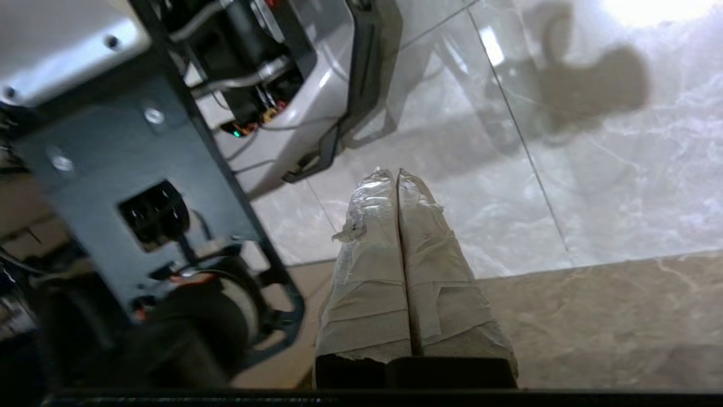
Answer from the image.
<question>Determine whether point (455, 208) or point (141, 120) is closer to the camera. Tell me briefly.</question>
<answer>In the depth comparison of point (455, 208) and point (141, 120), the closer one is point (141, 120).</answer>
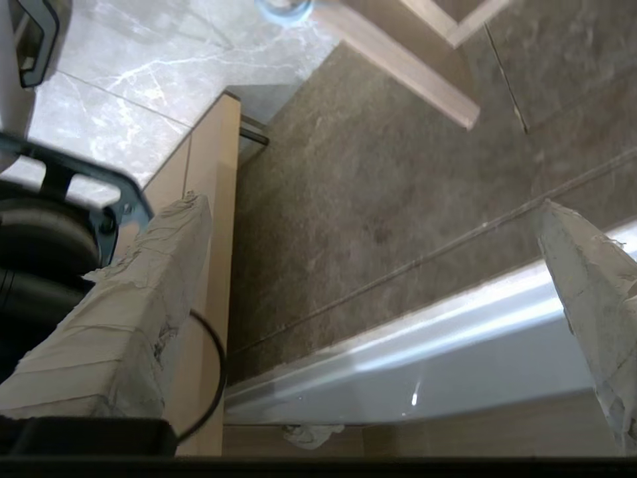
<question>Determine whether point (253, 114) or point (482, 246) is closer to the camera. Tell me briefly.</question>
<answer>In the depth comparison of point (253, 114) and point (482, 246), the closer one is point (482, 246).</answer>
